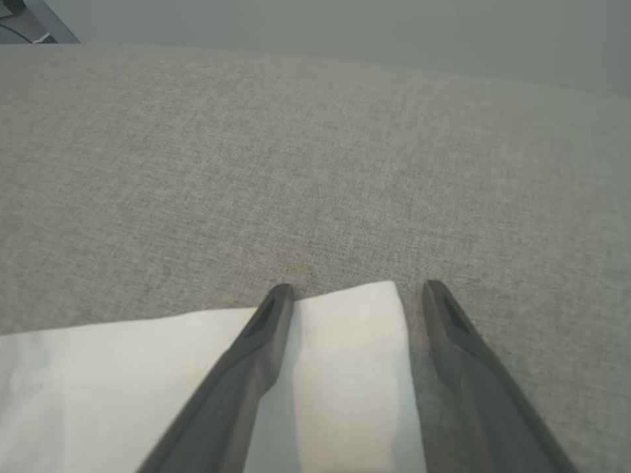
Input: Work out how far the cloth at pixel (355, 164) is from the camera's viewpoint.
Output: about 13.6 cm
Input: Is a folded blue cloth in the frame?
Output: no
